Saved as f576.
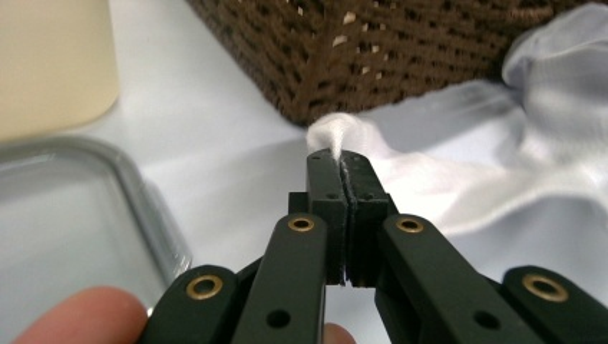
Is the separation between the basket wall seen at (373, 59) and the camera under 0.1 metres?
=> no
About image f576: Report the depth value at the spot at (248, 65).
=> As far as I can tell, the spot at (248, 65) is 0.185 metres from the camera.
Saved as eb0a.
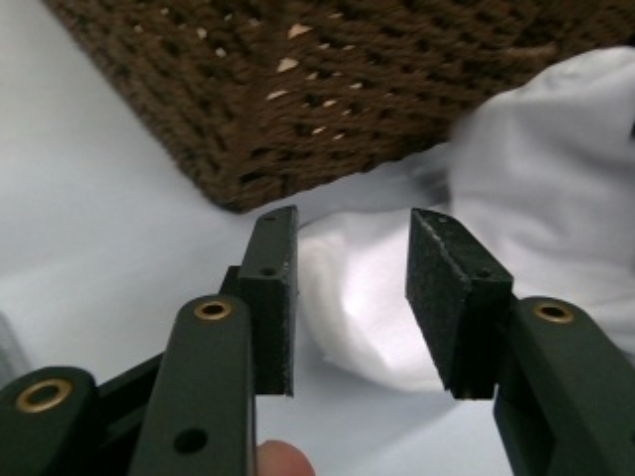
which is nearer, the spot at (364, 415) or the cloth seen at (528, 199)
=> Between the spot at (364, 415) and the cloth seen at (528, 199), the one that comes first in depth is the spot at (364, 415).
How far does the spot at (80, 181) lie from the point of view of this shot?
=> From the lens, the spot at (80, 181) is about 0.155 metres away.
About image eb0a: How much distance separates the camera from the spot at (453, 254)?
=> Measured from the camera, the spot at (453, 254) is 0.084 metres away.
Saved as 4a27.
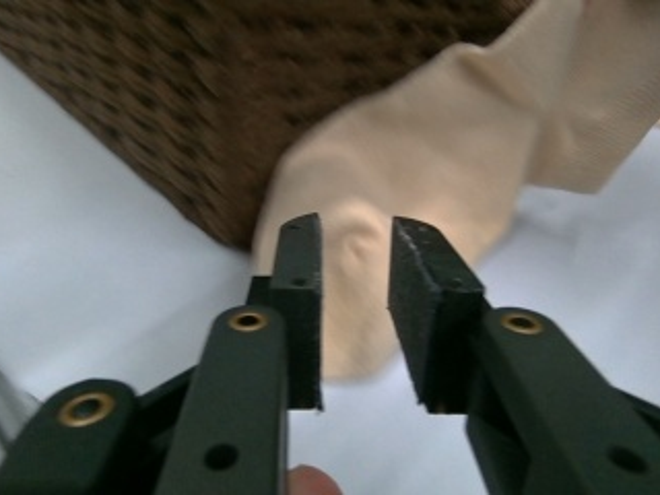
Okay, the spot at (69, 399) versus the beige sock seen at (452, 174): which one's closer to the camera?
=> In this photo, of the spot at (69, 399) and the beige sock seen at (452, 174), the one closer to the camera is the spot at (69, 399).
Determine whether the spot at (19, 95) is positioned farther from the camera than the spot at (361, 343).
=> yes
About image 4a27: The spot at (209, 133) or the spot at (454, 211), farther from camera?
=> Out of the spot at (209, 133) and the spot at (454, 211), the one further from the camera is the spot at (454, 211).
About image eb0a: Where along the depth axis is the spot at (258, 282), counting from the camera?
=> The spot at (258, 282) is at a depth of 0.074 metres.
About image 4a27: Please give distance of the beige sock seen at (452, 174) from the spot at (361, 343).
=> The beige sock seen at (452, 174) and the spot at (361, 343) sit about 0.073 metres from each other.
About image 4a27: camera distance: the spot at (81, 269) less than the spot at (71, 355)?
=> no
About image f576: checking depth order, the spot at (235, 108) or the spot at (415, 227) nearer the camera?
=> Looking at the spot at (235, 108) and the spot at (415, 227), what sits nearer the lens is the spot at (415, 227).
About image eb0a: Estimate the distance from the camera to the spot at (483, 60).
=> The distance between the camera and the spot at (483, 60) comes out to 0.210 metres.
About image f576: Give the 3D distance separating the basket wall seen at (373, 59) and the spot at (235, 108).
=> The estimated distance from the spot at (235, 108) to the basket wall seen at (373, 59) is 0.079 metres.
